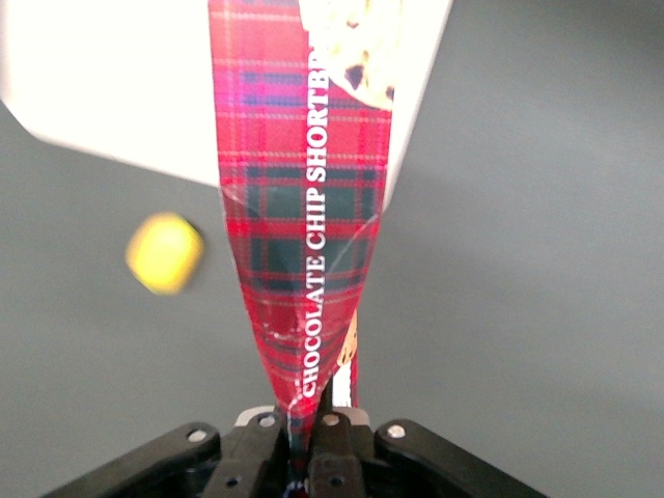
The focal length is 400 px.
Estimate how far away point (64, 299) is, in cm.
42.9
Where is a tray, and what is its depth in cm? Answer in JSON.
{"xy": [114, 83], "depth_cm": 37.1}
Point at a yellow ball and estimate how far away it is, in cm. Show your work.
Position in the image: (164, 253)
Edges: (142, 285), (187, 221)
Size in pixels = sqrt((187 - 142)**2 + (285 - 221)**2) = 78 px
Physical size ~ 8.0 cm
Distance = focal length * physical size / size in pixels = 400 * 8.0 / 78 = 41.0 cm
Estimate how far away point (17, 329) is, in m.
0.438
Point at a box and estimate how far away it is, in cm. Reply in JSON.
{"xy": [305, 206], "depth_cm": 8.4}
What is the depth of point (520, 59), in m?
0.372
